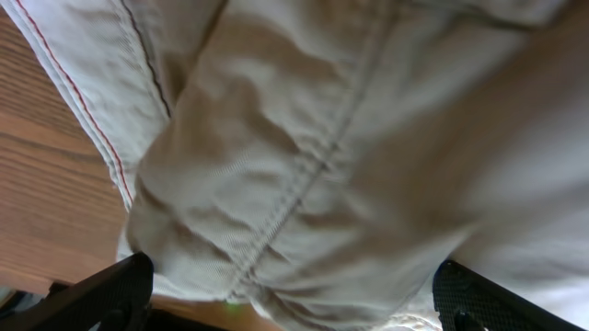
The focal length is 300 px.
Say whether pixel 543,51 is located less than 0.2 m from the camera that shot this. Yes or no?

yes

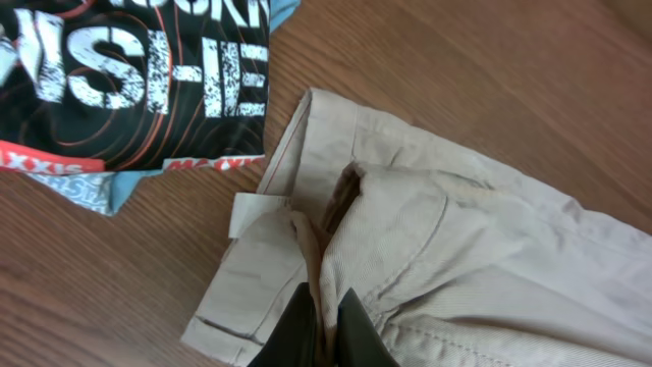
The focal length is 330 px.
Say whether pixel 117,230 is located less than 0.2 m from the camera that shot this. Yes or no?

no

